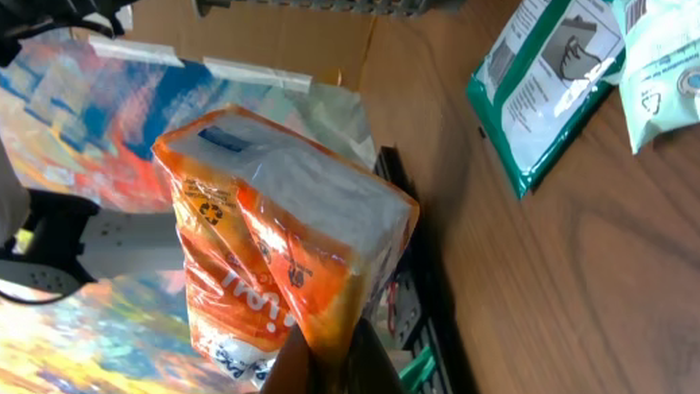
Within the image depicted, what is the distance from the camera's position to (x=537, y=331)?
28.9cm

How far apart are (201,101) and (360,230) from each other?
0.984 meters

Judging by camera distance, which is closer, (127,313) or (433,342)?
(433,342)

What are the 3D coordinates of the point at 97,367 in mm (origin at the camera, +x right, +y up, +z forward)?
(-1008, -683, 1675)

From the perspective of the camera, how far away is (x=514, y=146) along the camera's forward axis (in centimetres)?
31.6

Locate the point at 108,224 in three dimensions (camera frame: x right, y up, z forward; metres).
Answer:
(-0.254, -0.029, 0.443)

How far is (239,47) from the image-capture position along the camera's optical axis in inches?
35.50

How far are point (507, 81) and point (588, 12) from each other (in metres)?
0.077

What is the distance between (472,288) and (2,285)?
45.8cm

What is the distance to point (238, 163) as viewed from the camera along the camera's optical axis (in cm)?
8.3

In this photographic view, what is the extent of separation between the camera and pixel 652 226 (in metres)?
0.217

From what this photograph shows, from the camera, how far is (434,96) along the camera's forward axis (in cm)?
51.3

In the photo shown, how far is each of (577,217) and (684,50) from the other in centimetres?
11.0

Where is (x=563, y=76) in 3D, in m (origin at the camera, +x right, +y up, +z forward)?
(0.130, 0.074, 0.274)

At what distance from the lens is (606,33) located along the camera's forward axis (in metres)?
0.245

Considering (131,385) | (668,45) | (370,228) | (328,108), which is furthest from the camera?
(131,385)

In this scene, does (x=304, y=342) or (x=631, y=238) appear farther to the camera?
(x=631, y=238)

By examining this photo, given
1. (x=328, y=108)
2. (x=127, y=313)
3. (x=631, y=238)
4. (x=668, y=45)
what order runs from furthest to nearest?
(x=127, y=313), (x=328, y=108), (x=631, y=238), (x=668, y=45)

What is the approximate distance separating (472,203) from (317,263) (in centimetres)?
34.1

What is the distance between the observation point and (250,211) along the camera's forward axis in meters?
0.078

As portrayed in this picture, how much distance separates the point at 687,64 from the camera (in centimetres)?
18.4

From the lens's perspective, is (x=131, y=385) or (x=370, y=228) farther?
(x=131, y=385)

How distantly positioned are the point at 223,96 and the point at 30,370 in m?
1.512
